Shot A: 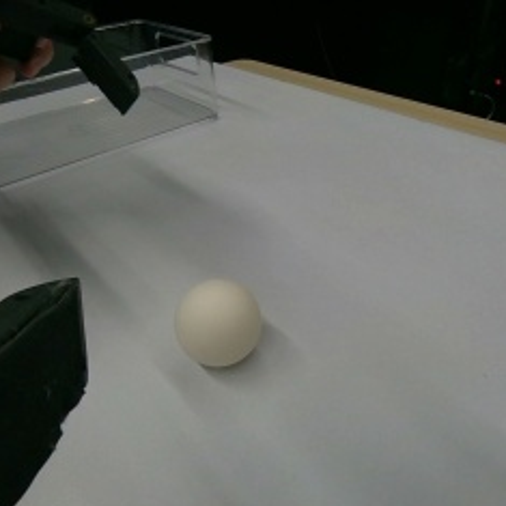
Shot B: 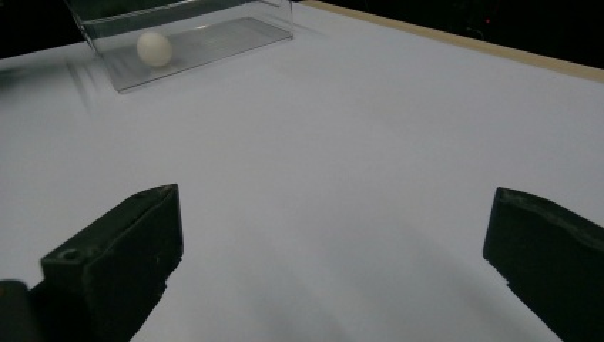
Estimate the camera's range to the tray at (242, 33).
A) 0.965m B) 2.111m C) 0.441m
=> C) 0.441m
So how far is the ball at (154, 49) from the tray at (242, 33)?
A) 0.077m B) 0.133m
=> B) 0.133m
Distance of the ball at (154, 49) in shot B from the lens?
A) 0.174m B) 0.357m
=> B) 0.357m
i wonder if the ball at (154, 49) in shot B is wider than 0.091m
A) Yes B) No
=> B) No
